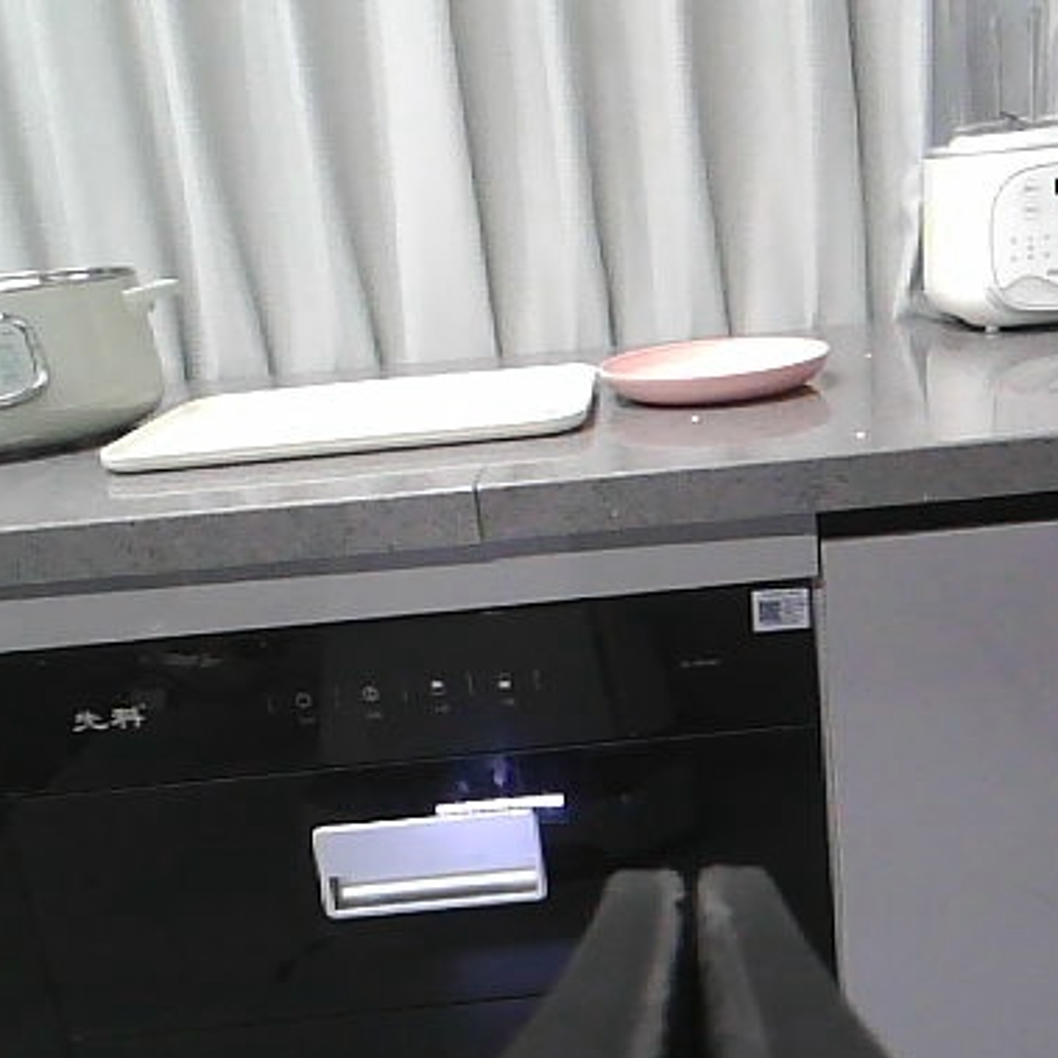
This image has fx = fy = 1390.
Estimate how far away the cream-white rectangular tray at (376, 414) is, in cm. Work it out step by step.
True size: about 38.1 cm
Opposite edges: (119, 438), (589, 395)
Size in the image = sqrt((589 - 119)^2 + (438 - 395)^2) = 472 px
Distance = focal length * true size / size in the image = 1390 * 38.1 / 472 = 112.2 cm
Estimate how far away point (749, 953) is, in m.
0.100
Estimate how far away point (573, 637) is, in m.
0.976
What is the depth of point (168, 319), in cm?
152.5
